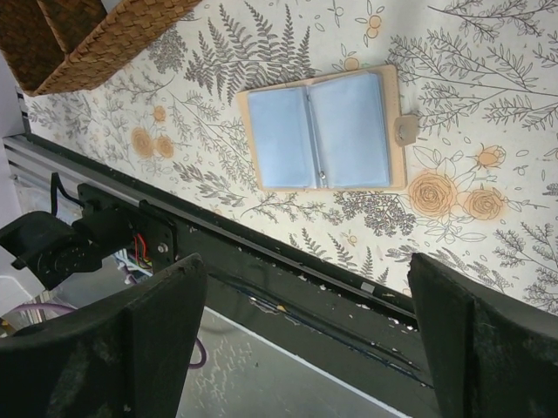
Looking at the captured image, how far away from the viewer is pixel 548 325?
71mm

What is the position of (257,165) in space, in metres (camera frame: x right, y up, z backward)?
(-0.022, 0.045, -0.398)

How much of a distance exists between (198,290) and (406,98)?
0.234 meters

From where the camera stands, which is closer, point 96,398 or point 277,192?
point 96,398

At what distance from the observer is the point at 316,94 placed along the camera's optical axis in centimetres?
32.1

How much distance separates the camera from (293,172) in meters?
0.368

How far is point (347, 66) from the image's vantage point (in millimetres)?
311

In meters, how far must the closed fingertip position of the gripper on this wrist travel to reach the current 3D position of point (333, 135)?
0.203

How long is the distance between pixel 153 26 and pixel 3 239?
0.957ft

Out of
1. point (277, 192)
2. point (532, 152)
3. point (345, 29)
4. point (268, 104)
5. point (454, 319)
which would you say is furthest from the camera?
point (277, 192)

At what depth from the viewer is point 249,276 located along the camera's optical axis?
0.470 m

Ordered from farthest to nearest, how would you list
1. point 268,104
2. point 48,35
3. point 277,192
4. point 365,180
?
point 48,35, point 277,192, point 268,104, point 365,180

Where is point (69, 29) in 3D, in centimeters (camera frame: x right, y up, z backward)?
(-20.1, 17.3, -37.8)

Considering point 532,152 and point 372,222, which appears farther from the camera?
point 372,222

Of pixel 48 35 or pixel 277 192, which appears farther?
pixel 48 35

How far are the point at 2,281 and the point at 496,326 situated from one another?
48.2cm

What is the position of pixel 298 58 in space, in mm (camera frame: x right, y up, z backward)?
(18, 133, -333)

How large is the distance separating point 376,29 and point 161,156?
301 mm

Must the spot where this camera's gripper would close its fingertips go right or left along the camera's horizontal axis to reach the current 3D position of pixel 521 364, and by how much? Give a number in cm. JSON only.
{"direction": "right", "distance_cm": 3.4}

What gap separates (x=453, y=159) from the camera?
29.0cm

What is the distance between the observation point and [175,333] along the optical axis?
11.7 centimetres

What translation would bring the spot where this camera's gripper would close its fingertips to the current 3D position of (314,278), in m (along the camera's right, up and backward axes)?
(0.029, -0.058, -0.272)

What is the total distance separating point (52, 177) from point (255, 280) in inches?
13.87

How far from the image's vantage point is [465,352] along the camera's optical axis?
9.1cm

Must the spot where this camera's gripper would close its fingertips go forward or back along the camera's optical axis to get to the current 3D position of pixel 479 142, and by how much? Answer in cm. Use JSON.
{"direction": "forward", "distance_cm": 12.7}

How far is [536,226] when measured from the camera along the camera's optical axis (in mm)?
274

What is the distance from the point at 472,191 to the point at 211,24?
0.285 meters
